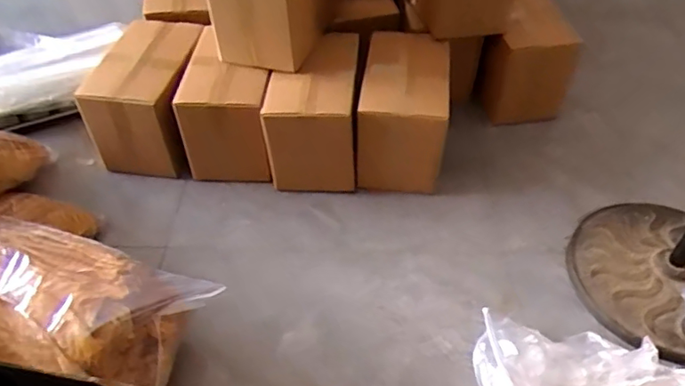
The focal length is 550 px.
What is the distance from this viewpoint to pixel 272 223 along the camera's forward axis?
50.93 inches

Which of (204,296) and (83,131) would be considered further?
(83,131)

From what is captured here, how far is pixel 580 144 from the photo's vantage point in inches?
57.72

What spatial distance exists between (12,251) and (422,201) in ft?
2.82

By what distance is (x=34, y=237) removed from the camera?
40.25 inches

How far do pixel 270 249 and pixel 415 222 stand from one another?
0.34m

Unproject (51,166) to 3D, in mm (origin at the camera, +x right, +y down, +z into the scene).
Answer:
(-775, -70, 1469)

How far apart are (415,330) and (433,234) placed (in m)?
0.24

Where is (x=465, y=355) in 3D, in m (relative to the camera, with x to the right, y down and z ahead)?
(0.236, 0.311, 1.057)

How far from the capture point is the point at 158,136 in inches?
54.42

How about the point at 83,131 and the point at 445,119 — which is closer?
the point at 445,119

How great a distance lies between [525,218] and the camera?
1265mm

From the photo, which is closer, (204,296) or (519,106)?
(204,296)

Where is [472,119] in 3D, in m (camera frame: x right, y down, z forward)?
(0.340, -0.192, 1.442)

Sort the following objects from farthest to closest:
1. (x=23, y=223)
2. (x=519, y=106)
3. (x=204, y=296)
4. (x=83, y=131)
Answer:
(x=83, y=131), (x=519, y=106), (x=23, y=223), (x=204, y=296)

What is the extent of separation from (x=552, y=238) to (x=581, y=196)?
0.37 metres

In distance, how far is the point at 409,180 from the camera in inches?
52.46

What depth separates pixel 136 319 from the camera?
0.92m

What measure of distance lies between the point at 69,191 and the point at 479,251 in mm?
1037

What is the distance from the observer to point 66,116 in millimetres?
1523

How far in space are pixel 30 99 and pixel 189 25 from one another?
0.49m

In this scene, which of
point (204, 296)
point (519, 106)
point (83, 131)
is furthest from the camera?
point (83, 131)

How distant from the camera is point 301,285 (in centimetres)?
119.1
